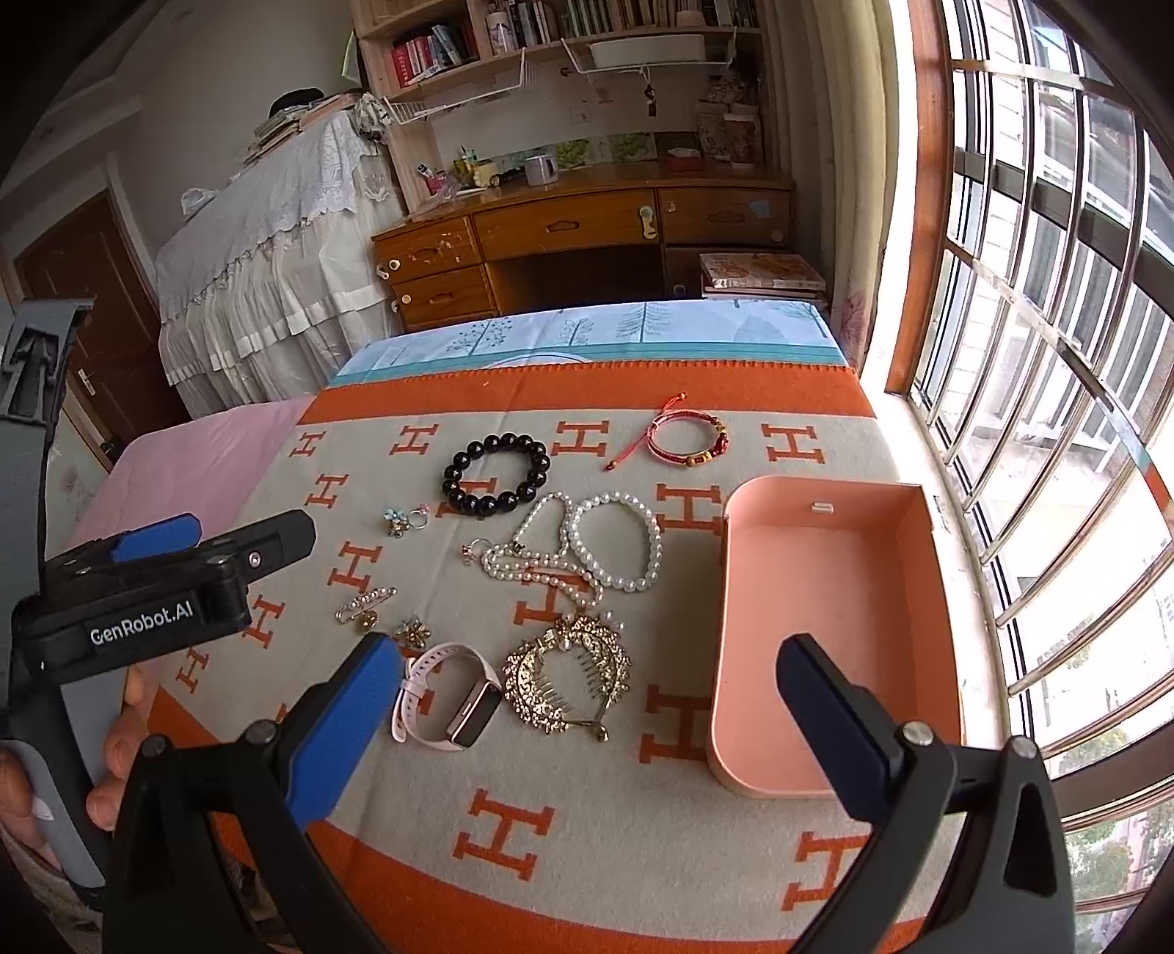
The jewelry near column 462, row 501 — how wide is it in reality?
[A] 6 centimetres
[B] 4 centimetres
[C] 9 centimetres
[C]
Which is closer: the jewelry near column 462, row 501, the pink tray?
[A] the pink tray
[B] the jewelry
[A]
